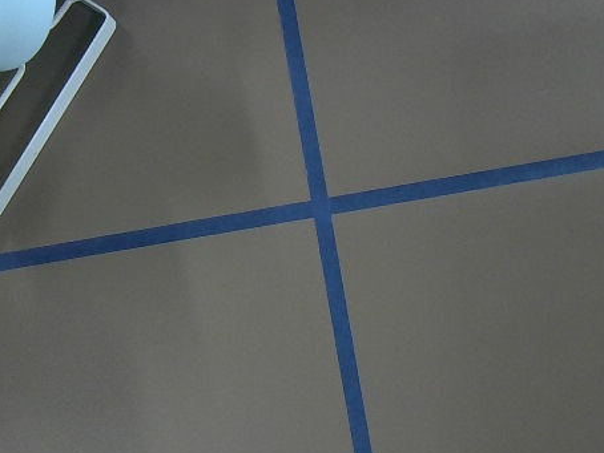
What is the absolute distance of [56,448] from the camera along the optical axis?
1.148 ft

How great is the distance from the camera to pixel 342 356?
0.349 m

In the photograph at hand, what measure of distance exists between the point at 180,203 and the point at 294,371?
0.377 feet

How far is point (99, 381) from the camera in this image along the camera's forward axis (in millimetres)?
350

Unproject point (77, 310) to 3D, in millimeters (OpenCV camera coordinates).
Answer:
(-127, 48, 351)

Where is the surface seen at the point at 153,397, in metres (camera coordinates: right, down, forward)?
(-0.084, 0.097, 0.350)

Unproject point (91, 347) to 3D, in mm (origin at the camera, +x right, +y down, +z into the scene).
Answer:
(-119, 69, 351)

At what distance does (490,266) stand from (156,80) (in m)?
0.217

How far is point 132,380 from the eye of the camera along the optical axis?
35.0 cm

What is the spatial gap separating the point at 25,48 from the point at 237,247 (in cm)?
14.8

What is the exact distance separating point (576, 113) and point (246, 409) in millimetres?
250

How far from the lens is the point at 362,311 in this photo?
349mm

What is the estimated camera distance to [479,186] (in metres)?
0.350

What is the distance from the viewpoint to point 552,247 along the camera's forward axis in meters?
0.349

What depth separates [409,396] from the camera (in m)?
0.348

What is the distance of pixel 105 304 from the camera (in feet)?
1.151

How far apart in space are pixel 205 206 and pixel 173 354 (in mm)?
85

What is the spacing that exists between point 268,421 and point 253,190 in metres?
0.131
